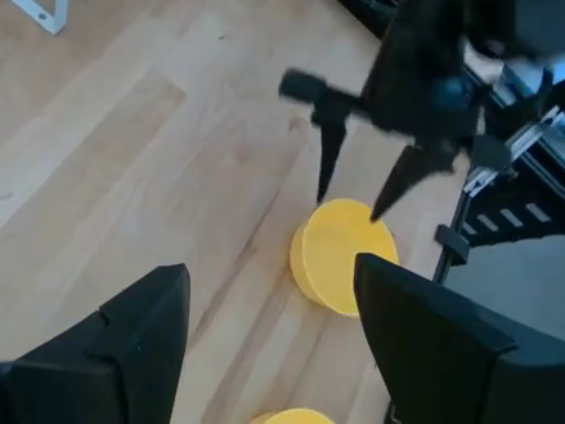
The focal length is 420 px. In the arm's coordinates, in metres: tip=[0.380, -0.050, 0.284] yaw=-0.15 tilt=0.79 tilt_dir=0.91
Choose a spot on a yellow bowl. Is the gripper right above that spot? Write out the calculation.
Yellow bowl: at (339, 235)
Where the gripper would land: (95, 314)
Error right in the image ~ 0.253 m
Error up in the image ~ 0.089 m
Image right, in the arm's axes = (cos(yaw), sin(yaw)) = (cos(-0.15), sin(-0.15)) = (0.989, -0.149)
Image up, in the arm's axes = (-sin(yaw), cos(yaw)) = (0.149, 0.989)
Move = error right * image right + error up * image up = 0.253 * (0.989, -0.149) + 0.089 * (0.149, 0.989) = (0.263, 0.050) m
New position = tip + move = (0.380, -0.050) + (0.263, 0.050) = (0.643, 0.000) m
Length of the move = sqrt(0.263**2 + 0.050**2) = 0.268 m
Lined up (within 0.02 m)? 0.268 >= 0.02, so no
